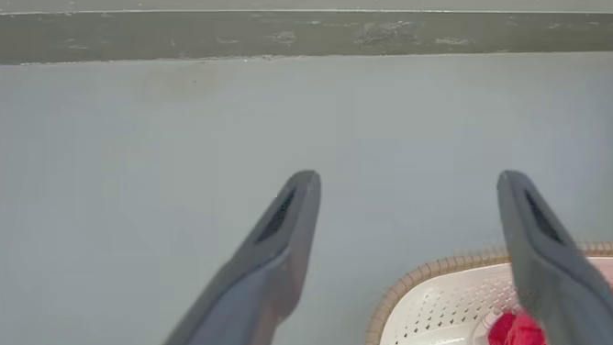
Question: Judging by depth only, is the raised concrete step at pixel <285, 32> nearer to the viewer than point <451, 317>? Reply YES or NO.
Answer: NO

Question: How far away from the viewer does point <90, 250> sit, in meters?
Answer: 0.474 meters

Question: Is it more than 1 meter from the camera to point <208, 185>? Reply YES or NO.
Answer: NO

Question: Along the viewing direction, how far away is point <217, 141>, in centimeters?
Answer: 53.0 centimeters

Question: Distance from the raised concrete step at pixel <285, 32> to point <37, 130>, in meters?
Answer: 0.295 meters

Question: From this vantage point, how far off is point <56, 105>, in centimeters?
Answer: 56.2 centimeters

